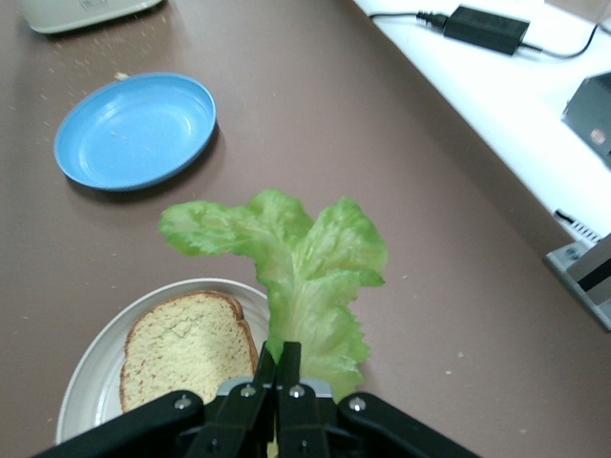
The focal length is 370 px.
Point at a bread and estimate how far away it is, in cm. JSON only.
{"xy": [192, 343], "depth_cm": 30.7}
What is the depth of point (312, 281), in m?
0.178
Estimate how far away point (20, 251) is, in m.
0.397
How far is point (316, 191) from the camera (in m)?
0.415
